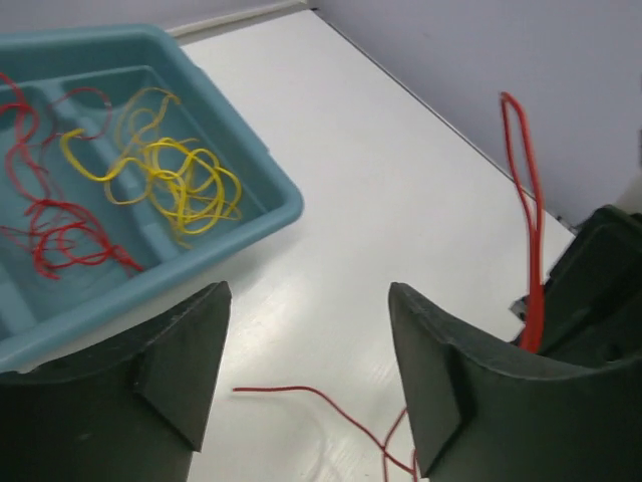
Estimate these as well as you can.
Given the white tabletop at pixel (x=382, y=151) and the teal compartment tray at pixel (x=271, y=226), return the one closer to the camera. the teal compartment tray
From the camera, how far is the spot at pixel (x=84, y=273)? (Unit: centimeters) 36.0 centimeters
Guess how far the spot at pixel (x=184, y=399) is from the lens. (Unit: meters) 0.102 meters
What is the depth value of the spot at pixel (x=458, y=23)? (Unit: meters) 0.710 meters
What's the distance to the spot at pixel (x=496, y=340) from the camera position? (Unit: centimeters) 9.0 centimeters
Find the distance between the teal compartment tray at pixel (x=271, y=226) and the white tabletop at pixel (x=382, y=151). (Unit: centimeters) 33.7 centimeters
